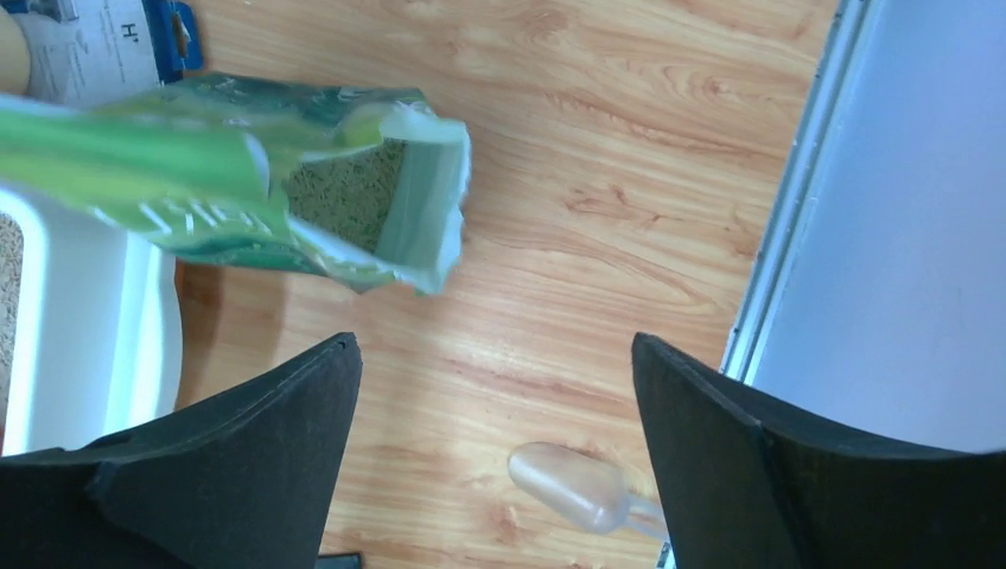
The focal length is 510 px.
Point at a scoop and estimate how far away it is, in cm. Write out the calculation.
Location: (574, 483)
Opposite edges: (572, 522), (609, 464)
Size in the image = sqrt((609 - 572)**2 + (522 - 464)**2) = 69 px
Physical size ~ 6.3 cm
Distance from the camera = focal length * physical size / size in the image = 510 * 6.3 / 69 = 46.6 cm
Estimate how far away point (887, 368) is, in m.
0.39
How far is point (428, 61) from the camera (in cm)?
42.3
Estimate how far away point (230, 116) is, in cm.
26.6
